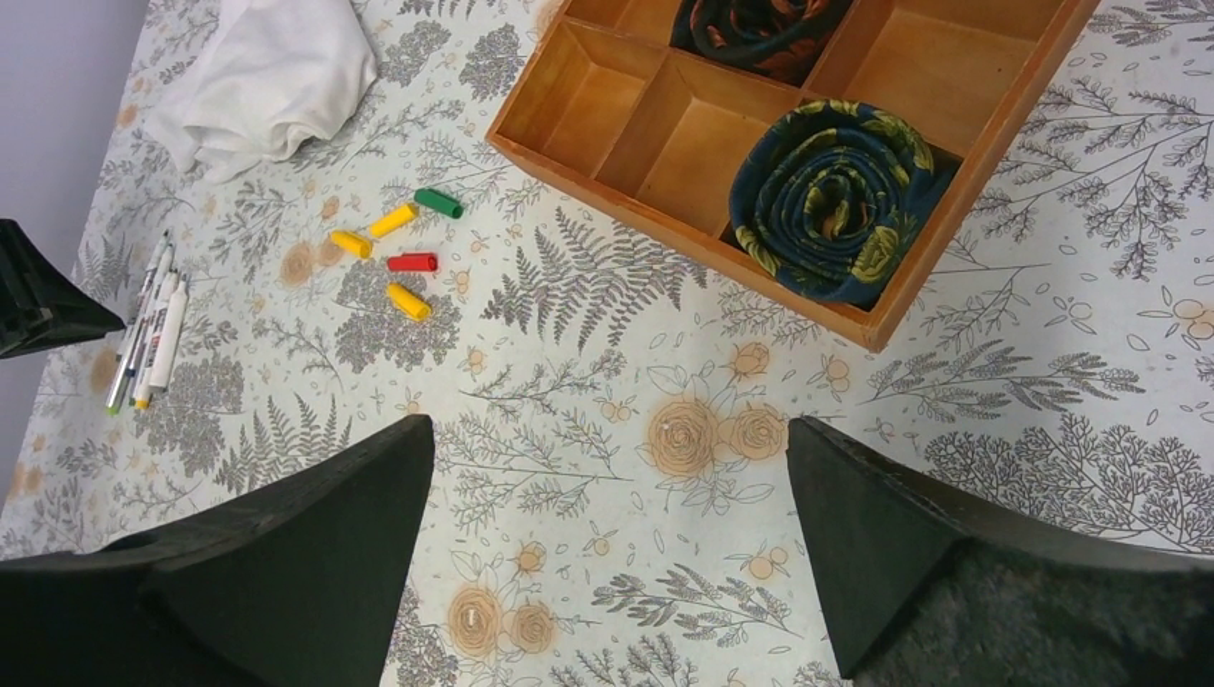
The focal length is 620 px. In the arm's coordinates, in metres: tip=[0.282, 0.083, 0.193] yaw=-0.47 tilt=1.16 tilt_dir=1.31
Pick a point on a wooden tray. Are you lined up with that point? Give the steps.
Wooden tray: at (630, 125)
Spot straight below the gripper: (775, 461)
Error right in the image: about -0.062 m
Error up in the image: about 0.185 m
Image right, in the arm's axes = (cos(yaw), sin(yaw)) = (cos(-0.47), sin(-0.47)) = (0.892, -0.453)
Image up, in the arm's axes = (-sin(yaw), cos(yaw)) = (0.453, 0.892)
Move = error right * image right + error up * image up = -0.062 * (0.892, -0.453) + 0.185 * (0.453, 0.892) = (0.029, 0.193) m
Target = tip + move = (0.282, 0.083) + (0.029, 0.193) = (0.311, 0.276) m
Distance to move = sqrt(0.029^2 + 0.193^2) = 0.195 m
Lined up (within 0.02 m)? 0.195 >= 0.02, so no
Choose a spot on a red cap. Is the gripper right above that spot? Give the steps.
Red cap: at (415, 261)
Spot straight below the gripper: (775, 461)
Error right in the image: about -0.244 m
Error up in the image: about 0.145 m
Image right, in the arm's axes = (cos(yaw), sin(yaw)) = (cos(-0.47), sin(-0.47)) = (0.892, -0.453)
Image up, in the arm's axes = (-sin(yaw), cos(yaw)) = (0.453, 0.892)
Move = error right * image right + error up * image up = -0.244 * (0.892, -0.453) + 0.145 * (0.453, 0.892) = (-0.152, 0.240) m
Target = tip + move = (0.282, 0.083) + (-0.152, 0.240) = (0.130, 0.323) m
Distance to move = sqrt((-0.152)^2 + 0.240^2) = 0.284 m
Lined up (within 0.02 m)? 0.284 >= 0.02, so no
